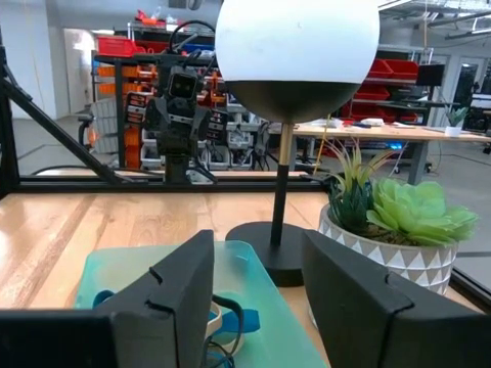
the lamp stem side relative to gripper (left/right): Right.
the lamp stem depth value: 432 mm.
